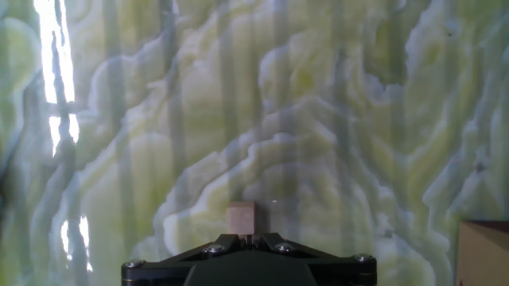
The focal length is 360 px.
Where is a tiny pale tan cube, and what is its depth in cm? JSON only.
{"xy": [241, 209], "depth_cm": 24.7}
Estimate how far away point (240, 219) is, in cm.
24.7
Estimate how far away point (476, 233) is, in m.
0.239
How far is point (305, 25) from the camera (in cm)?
25.3
